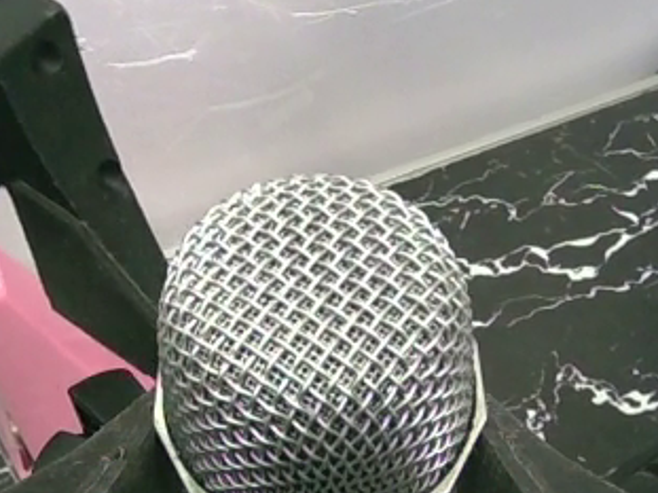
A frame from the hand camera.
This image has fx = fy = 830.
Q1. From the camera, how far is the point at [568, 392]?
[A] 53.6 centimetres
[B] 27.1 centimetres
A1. A

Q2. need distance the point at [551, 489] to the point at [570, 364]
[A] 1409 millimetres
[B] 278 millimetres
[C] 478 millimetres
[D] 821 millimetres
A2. C

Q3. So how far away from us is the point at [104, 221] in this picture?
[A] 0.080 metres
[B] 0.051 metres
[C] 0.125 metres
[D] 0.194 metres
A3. D

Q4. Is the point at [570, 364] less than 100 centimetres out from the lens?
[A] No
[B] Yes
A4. B

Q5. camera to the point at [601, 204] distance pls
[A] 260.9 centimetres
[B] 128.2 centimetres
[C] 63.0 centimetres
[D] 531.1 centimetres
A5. C

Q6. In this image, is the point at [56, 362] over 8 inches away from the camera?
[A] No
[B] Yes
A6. B

